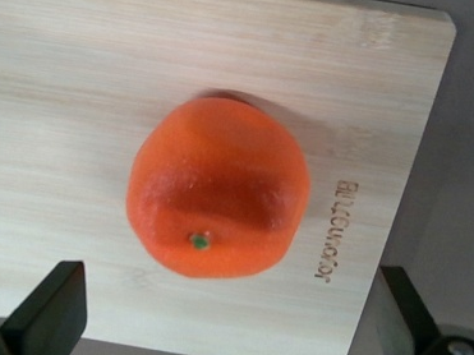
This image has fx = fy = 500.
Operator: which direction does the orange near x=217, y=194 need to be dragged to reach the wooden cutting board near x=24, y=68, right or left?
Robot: left
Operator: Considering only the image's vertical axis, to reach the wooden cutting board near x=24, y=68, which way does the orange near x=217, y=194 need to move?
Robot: up
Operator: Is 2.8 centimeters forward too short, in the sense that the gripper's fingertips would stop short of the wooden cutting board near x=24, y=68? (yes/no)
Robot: yes
